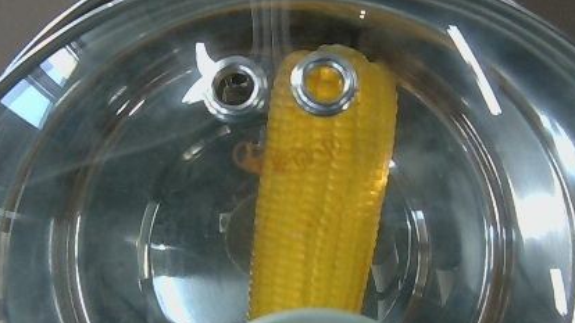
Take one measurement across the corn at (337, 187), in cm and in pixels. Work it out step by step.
Physical size: about 4.8 cm
Edges: (260, 177), (383, 194)
Size in the image = sqrt((383 - 260)^2 + (194 - 177)^2) = 124 px
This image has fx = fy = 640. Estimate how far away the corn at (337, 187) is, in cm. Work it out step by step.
Distance = focal length * physical size / size in the image = 640 * 4.8 / 124 = 24.8 cm
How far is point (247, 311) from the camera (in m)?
0.286
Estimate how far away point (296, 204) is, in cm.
24.3
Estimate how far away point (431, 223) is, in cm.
27.4
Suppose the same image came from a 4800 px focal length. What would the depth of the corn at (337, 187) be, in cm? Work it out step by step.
Distance = focal length * physical size / size in the image = 4800 * 4.8 / 124 = 185.8 cm
